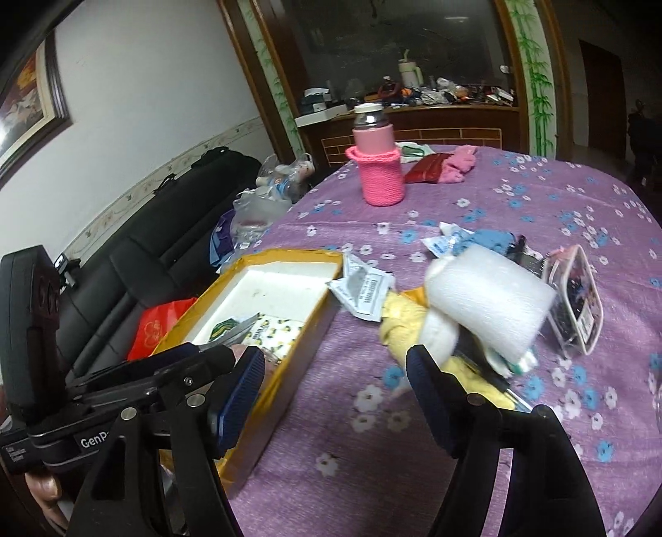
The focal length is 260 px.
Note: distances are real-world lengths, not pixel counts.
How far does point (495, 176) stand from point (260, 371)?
0.567m

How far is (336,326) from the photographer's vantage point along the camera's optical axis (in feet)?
0.907

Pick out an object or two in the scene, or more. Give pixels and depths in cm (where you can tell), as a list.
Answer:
- clear hard case (577,306)
- yellow cloth (404,324): 20.4 cm
- purple counter (517,207): 34.1 cm
- white foam roll (492,306): 13.3 cm

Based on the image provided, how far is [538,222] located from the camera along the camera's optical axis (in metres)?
0.303

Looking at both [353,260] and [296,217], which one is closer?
[353,260]

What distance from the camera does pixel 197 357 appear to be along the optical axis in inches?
5.01

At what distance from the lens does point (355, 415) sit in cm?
19.9

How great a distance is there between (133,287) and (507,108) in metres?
1.780

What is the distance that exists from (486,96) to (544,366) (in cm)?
123.8

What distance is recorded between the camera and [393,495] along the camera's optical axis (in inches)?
5.38

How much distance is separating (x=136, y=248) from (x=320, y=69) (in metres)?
1.388

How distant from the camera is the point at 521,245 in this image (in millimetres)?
180

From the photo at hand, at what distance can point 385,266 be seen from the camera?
31.6 cm

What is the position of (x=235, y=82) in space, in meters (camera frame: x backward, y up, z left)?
(-1.219, 1.363, 0.680)

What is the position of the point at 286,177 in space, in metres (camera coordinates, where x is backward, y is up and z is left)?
(-1.171, 0.525, 0.246)

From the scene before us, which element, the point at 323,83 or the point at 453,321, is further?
the point at 323,83

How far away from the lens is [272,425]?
0.194m

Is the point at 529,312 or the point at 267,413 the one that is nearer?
the point at 529,312
